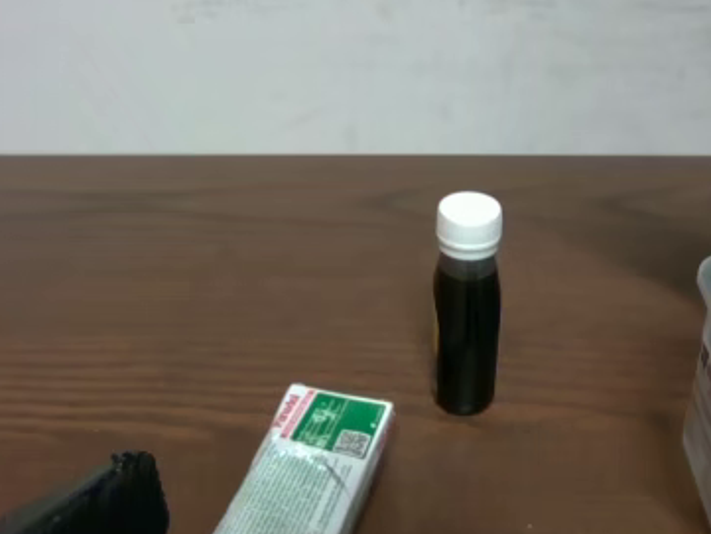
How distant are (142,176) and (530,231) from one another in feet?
1.143

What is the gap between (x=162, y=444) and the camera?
0.335 metres

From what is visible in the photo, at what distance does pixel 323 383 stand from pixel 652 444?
0.177m

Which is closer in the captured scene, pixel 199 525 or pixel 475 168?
pixel 199 525

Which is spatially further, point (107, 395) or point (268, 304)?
point (268, 304)

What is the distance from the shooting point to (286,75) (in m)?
0.587

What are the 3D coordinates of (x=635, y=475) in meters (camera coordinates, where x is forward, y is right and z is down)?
(0.290, 0.133, 0.100)

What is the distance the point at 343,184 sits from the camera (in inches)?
22.36

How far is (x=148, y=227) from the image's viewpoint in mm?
521

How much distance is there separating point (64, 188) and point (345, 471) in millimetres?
428

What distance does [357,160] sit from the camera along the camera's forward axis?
0.607 meters

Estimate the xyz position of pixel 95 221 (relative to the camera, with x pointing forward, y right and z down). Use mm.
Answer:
(535, -200, -36)

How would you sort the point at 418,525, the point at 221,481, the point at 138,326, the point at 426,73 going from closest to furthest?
the point at 418,525 → the point at 221,481 → the point at 138,326 → the point at 426,73

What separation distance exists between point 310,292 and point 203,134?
0.263 metres

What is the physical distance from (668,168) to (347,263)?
327mm

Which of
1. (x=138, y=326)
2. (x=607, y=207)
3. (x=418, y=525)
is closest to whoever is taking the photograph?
(x=418, y=525)

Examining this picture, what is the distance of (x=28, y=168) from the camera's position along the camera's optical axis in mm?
625

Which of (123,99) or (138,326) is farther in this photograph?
(123,99)

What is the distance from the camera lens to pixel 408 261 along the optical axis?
0.458 m

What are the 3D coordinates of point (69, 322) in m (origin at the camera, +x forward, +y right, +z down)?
(0.424, -0.173, 0.034)

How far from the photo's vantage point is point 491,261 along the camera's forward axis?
0.293m

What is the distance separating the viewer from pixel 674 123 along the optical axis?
56.5 cm

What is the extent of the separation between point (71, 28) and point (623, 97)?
0.493 metres
